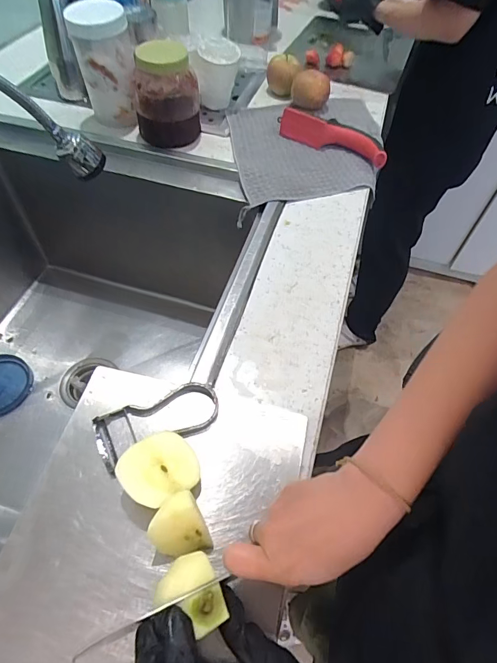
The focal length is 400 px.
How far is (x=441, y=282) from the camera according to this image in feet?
4.884

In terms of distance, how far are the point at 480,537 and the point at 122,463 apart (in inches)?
10.30

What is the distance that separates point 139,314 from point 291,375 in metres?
0.482

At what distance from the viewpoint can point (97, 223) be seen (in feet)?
2.530

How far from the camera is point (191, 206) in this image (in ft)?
2.207

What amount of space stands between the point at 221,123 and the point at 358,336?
83.3 centimetres

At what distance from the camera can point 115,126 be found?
71.2 cm

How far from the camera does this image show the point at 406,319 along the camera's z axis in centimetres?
142.2

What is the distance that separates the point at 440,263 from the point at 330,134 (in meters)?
0.962

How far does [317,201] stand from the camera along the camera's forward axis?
2.024ft

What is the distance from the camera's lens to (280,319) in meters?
0.489

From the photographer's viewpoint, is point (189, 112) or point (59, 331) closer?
point (189, 112)

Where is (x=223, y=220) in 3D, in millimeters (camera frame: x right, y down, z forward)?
(-42, -186, 675)

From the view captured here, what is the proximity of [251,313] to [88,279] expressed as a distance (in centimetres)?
52.6

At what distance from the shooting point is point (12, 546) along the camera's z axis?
327 millimetres

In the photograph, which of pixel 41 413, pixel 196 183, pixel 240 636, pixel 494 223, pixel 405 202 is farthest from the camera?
pixel 494 223

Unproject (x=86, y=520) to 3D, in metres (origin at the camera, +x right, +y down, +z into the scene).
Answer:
(-0.139, 0.162, 0.342)

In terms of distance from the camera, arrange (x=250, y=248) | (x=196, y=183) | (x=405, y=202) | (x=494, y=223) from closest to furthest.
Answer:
(x=250, y=248), (x=196, y=183), (x=405, y=202), (x=494, y=223)

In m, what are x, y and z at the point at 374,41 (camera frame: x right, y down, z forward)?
(0.319, -0.733, 1.013)

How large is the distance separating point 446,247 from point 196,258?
1001 millimetres

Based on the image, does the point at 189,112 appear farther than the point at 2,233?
No

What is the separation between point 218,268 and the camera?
0.759 meters

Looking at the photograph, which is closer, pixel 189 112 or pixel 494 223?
pixel 189 112
